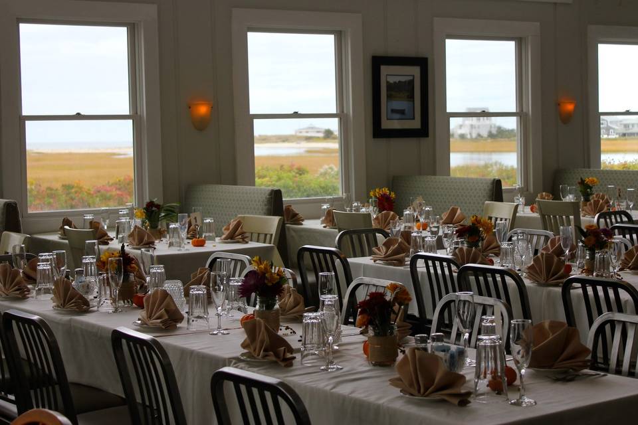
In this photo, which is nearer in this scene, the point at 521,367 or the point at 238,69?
the point at 521,367

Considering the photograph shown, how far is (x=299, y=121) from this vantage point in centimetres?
933

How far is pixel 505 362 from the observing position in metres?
2.40

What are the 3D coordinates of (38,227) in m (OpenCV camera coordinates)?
(-2.57, 0.14, 7.95)

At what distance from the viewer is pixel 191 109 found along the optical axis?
28.1ft

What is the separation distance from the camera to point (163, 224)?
6.93 m

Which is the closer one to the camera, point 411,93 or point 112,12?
point 112,12

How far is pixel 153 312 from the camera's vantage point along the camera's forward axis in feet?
11.3

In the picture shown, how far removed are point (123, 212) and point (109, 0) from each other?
2278 millimetres

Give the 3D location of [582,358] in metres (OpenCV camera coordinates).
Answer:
(0.78, 0.43, 2.58)

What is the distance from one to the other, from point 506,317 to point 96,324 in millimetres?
1622

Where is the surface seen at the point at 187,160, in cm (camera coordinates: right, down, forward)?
(-130, -51, 859)

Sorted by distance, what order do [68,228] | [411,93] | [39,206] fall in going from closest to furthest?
[68,228] → [39,206] → [411,93]

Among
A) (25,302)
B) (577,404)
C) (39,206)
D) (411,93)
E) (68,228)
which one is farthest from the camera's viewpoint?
(411,93)

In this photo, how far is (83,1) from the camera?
797cm

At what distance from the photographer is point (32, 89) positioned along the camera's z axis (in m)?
7.99

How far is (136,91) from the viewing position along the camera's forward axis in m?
8.41

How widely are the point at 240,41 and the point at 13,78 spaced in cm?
221

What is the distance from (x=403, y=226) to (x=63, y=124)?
373cm

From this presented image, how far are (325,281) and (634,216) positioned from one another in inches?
201

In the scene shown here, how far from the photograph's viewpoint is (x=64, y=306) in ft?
12.5

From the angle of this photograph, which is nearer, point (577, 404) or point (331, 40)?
point (577, 404)

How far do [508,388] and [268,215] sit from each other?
204 inches
